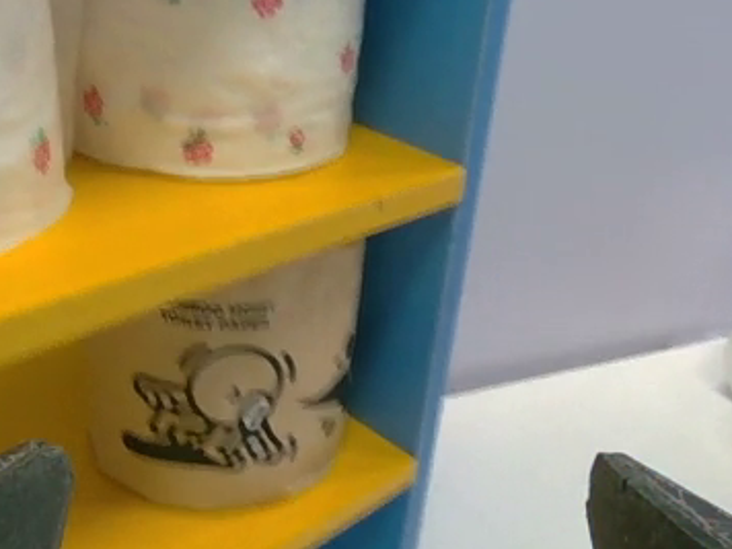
Depth of the surface at <589, 397> minus depth of the surface at <270, 93>?
(1) 22.0 centimeters
(2) 41.6 centimeters
(2) 41.6 centimeters
Need depth of the surface at <724, 457> from the camera.
(1) 678.2 centimeters
(2) 64.1 centimeters
(3) 308.9 centimeters
(4) 140.7 centimeters
(2) 64.1 centimeters
Tell me the distance between the camera and the surface at <330, 116>.
(1) 8.8 centimeters
(2) 4.7 centimeters
(3) 16.3 centimeters
(4) 30.1 centimeters
(4) 30.1 centimeters
How distant is the surface at <724, 457> from the surface at <397, 478>?
(1) 36.7 centimeters
(2) 77.1 centimeters
(3) 162.0 centimeters
(4) 17.5 centimeters
(1) 36.7 centimeters
